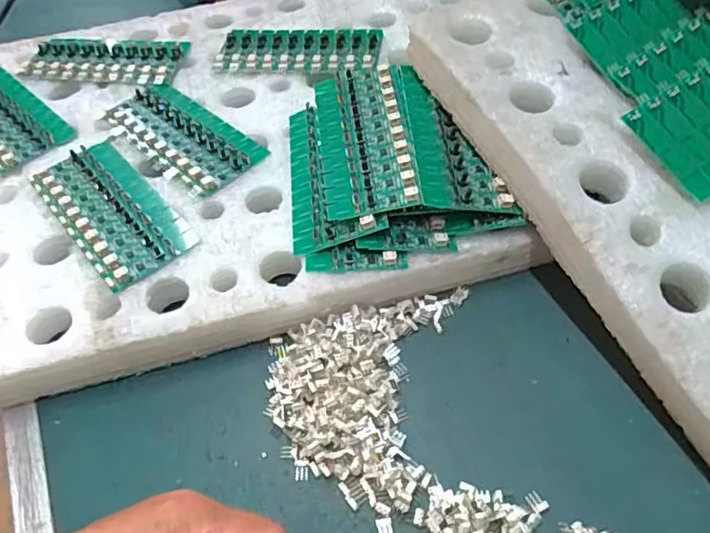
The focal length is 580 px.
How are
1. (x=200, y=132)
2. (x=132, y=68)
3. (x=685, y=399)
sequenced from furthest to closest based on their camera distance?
(x=132, y=68), (x=200, y=132), (x=685, y=399)

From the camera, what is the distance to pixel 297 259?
1.181ft

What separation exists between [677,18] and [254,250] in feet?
0.975

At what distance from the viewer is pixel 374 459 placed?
12.20 inches

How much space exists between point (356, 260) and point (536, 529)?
0.174 meters

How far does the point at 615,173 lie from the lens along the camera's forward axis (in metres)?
0.325

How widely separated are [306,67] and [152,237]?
0.669 ft

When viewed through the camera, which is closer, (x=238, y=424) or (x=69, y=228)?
(x=238, y=424)

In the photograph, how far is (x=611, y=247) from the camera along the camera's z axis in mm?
305

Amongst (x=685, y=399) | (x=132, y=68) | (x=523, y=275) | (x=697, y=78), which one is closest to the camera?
(x=685, y=399)

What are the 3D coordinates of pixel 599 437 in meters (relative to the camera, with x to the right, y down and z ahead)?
(0.133, 0.092, 0.315)

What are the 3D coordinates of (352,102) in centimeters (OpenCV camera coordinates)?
(-0.2, -11.5, 40.8)

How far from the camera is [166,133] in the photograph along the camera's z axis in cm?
44.4

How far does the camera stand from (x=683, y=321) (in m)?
0.288

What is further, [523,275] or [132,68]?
[132,68]

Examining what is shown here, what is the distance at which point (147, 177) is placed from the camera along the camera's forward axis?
422mm

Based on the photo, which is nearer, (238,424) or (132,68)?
(238,424)

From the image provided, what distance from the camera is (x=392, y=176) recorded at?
362 mm

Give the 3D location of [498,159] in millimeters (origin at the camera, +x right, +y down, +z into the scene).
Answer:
(86, -64, 351)

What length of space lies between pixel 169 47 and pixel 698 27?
1.325 feet

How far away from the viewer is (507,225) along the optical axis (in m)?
0.358

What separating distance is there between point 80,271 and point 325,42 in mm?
280

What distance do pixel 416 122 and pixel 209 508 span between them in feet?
0.868
